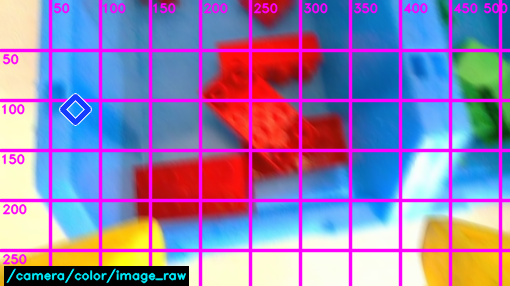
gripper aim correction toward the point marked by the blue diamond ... left: 7.9 centimeters, up: 0.9 centimeters
